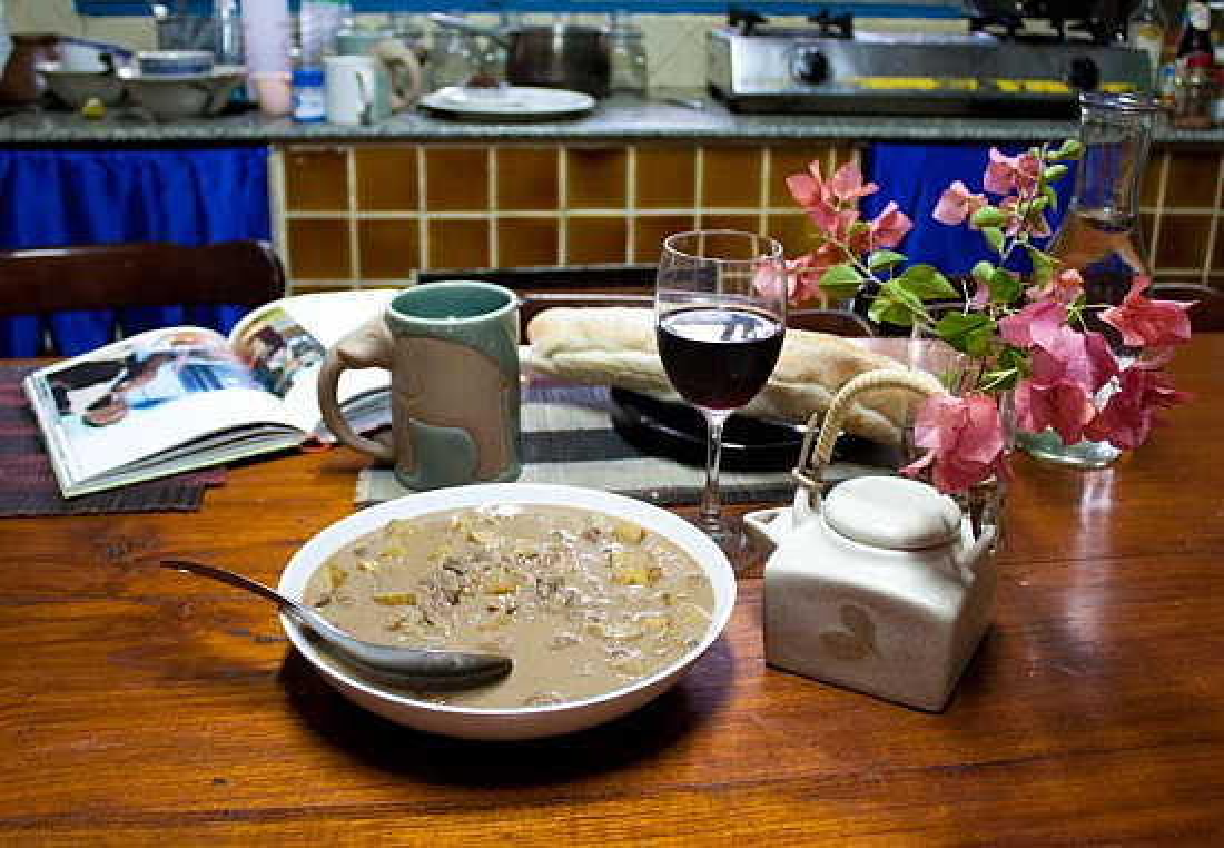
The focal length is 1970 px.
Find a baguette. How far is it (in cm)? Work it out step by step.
Position in the image: (777, 401)
Endpoints: (528, 334), (915, 406)
Size in pixels = sqrt((915 - 528)**2 + (406 - 334)**2) = 394 px
True size ~ 27.1 cm
Distance = focal length * true size / size in pixels = 1970 * 27.1 / 394 = 135.5 cm
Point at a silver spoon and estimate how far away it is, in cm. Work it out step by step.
Position in the image: (368, 653)
Endpoints: (163, 564), (492, 679)
Size in pixels = sqrt((492 - 163)**2 + (679 - 564)**2) = 349 px
True size ~ 17.6 cm
Distance = focal length * true size / size in pixels = 1970 * 17.6 / 349 = 99.3 cm
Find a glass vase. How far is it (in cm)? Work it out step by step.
Position in the image: (1102, 239)
Endpoints: (1076, 466), (1120, 96)
Size in pixels = sqrt((1120 - 1076)**2 + (466 - 96)**2) = 373 px
True size ~ 23.6 cm
Distance = focal length * true size / size in pixels = 1970 * 23.6 / 373 = 124.6 cm
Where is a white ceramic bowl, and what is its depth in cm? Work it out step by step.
Position in the image: (504, 715)
Endpoints: (281, 622), (731, 604)
Size in pixels = sqrt((731 - 281)**2 + (622 - 604)**2) = 450 px
True size ~ 22.2 cm
Distance = focal length * true size / size in pixels = 1970 * 22.2 / 450 = 97.2 cm
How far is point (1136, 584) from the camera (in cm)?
114.8
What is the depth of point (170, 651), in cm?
107.1
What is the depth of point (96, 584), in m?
1.136
